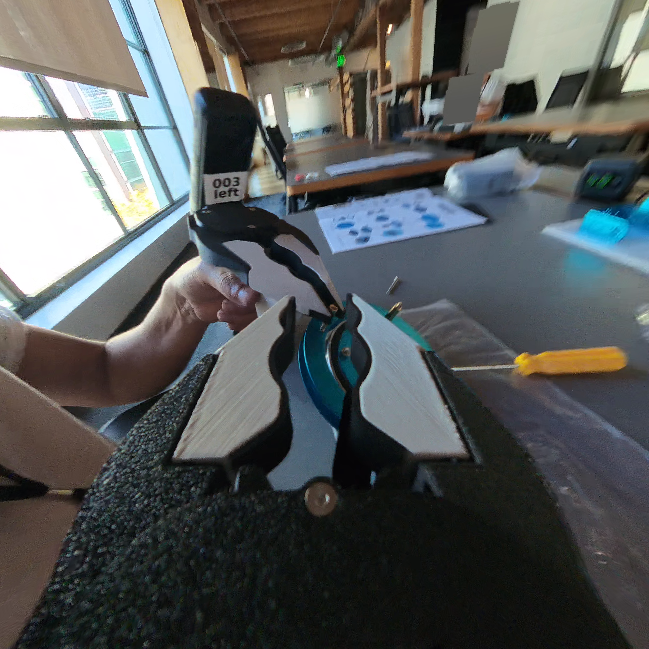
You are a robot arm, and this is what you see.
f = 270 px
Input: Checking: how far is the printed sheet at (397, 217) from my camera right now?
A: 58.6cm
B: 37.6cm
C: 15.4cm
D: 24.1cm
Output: A
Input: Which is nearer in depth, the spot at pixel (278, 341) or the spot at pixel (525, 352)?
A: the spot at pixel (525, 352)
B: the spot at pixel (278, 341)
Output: B
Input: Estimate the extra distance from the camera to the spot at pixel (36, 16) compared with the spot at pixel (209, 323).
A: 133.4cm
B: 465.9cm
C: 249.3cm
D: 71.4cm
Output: A
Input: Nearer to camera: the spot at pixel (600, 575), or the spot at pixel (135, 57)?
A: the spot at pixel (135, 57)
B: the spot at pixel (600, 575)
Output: B
